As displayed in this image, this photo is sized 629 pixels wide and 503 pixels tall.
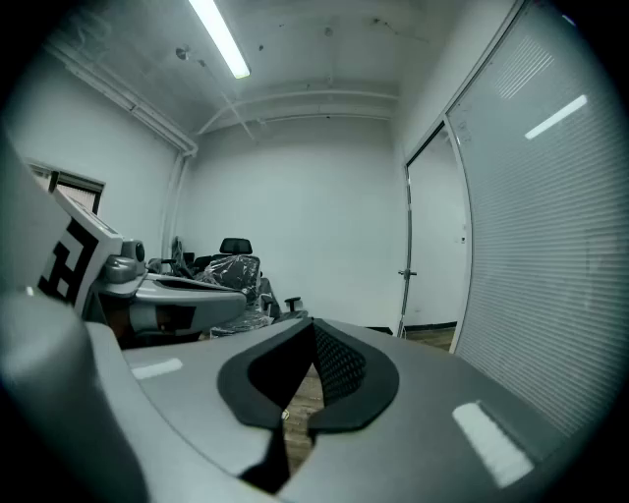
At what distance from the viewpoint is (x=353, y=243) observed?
1.77 m

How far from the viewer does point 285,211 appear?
6.153 feet

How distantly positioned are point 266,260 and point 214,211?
1.17m

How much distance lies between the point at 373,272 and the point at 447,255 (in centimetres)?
87.3

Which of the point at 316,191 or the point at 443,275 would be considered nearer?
the point at 443,275

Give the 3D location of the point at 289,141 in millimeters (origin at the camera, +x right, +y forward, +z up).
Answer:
(-383, 1903, 1585)

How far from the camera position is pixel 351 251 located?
176.8 centimetres

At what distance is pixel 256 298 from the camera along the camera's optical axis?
1.32 m

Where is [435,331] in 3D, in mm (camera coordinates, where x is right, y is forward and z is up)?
(1666, 1554, -1147)

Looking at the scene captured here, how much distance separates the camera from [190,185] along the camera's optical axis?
2.07 metres

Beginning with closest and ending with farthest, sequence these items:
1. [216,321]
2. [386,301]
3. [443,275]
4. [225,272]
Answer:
[216,321], [443,275], [225,272], [386,301]

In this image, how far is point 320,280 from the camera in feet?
5.94

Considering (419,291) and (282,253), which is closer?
(419,291)

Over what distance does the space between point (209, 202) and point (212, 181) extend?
37.7cm

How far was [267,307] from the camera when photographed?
4.094ft

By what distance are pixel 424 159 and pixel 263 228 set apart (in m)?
2.02

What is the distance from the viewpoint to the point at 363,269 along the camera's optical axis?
68.63 inches
